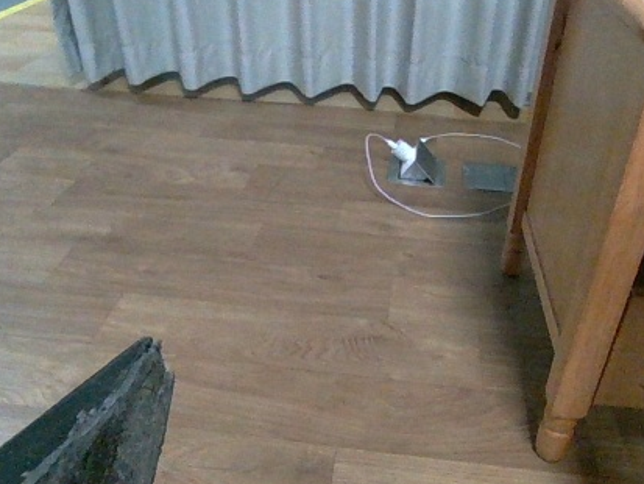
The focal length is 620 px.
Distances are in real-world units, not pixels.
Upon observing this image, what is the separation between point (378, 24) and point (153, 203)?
71.6 centimetres

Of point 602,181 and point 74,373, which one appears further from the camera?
point 74,373

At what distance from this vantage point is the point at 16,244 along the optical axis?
1092 mm

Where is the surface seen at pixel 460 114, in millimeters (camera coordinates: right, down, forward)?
(358, -327, 1583)

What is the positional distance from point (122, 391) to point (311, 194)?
45.60 inches

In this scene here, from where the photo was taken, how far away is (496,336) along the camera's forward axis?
2.943ft

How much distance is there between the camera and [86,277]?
1019mm

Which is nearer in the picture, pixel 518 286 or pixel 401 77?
pixel 518 286

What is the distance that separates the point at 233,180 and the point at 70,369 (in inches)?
21.45

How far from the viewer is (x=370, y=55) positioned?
1.526m

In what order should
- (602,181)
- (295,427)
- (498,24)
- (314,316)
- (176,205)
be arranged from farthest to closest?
(498,24)
(176,205)
(314,316)
(295,427)
(602,181)

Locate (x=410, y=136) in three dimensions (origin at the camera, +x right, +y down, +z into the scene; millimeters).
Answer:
(212, -250, 1467)

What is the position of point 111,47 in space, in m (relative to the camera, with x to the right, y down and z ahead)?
(-0.545, -0.505, 1.640)

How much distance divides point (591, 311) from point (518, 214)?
40.2cm

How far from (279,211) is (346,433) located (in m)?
0.524

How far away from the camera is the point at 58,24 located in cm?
158.0

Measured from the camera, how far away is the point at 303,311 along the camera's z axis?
948 mm

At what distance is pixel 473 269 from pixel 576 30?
46.0 centimetres

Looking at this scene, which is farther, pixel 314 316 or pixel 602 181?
pixel 314 316

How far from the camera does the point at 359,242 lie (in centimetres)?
109.7

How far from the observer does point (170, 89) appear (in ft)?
5.538

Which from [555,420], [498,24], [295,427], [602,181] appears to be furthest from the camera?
[498,24]

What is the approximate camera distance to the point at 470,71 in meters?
1.546
